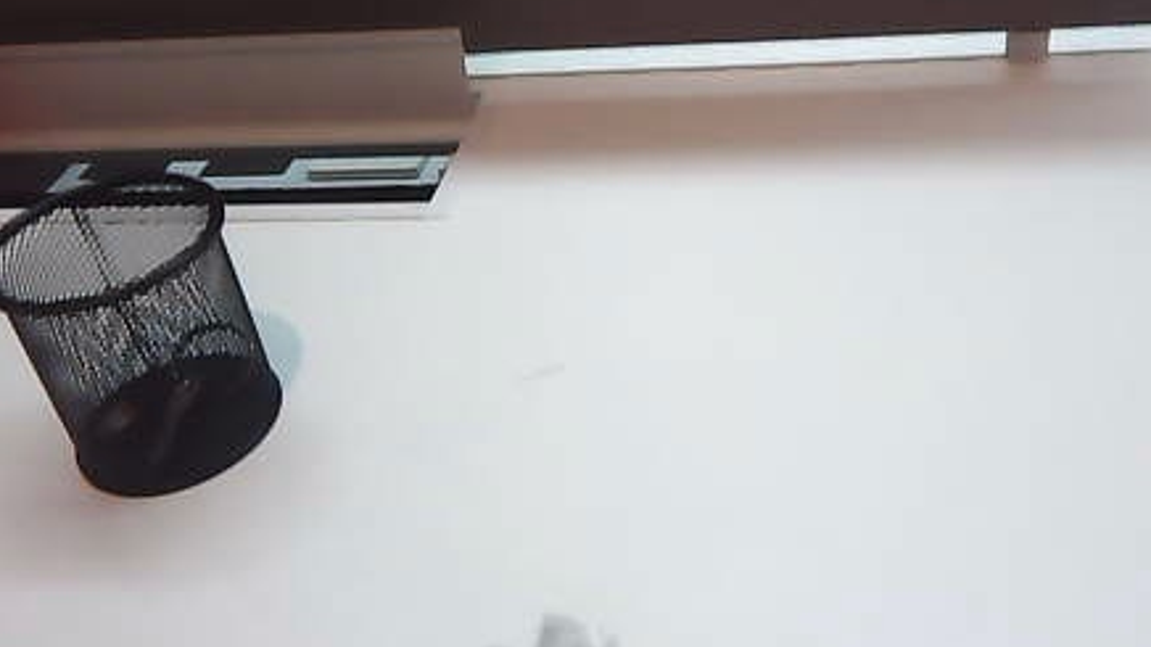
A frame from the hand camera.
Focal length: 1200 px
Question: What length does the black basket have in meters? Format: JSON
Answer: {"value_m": 0.127}

